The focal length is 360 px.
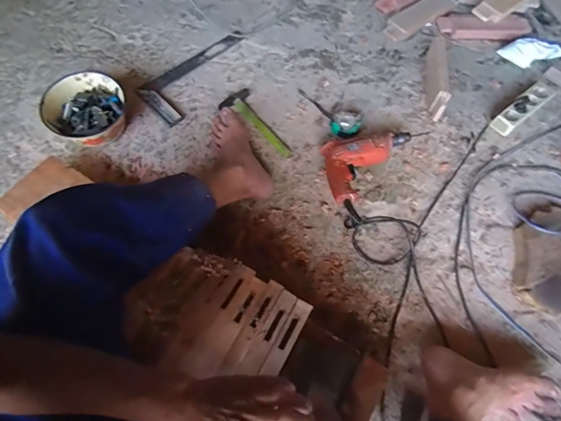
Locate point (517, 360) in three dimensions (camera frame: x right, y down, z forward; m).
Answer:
(0.470, 0.296, 0.717)

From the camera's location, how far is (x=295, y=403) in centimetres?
43.4

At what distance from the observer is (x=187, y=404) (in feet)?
1.360

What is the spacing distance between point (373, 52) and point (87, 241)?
3.068 feet

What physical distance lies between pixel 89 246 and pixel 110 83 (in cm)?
53.6

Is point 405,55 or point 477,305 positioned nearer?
point 477,305

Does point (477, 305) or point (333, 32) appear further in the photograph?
point (333, 32)

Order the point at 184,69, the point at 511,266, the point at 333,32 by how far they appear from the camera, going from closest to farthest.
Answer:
1. the point at 511,266
2. the point at 184,69
3. the point at 333,32

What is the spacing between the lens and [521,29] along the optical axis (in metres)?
1.102

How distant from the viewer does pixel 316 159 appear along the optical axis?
88.1 centimetres

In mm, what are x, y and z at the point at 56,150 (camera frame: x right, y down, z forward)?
(-530, -143, 858)

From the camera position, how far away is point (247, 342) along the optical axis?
0.578 meters

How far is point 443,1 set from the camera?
3.751 feet

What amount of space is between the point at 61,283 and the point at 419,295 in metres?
0.648

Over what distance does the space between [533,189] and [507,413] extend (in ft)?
1.653

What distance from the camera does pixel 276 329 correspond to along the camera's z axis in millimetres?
587

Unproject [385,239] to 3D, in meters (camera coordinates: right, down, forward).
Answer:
(0.239, 0.065, 0.820)

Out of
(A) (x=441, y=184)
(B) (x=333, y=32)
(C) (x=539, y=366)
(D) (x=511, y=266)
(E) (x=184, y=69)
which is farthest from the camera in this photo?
(B) (x=333, y=32)

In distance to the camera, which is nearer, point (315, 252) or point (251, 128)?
point (315, 252)

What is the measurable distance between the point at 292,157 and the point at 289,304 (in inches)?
15.77

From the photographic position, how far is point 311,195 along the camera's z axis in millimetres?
846

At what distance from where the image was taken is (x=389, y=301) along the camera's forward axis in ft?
2.457

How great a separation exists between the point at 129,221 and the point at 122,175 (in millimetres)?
358
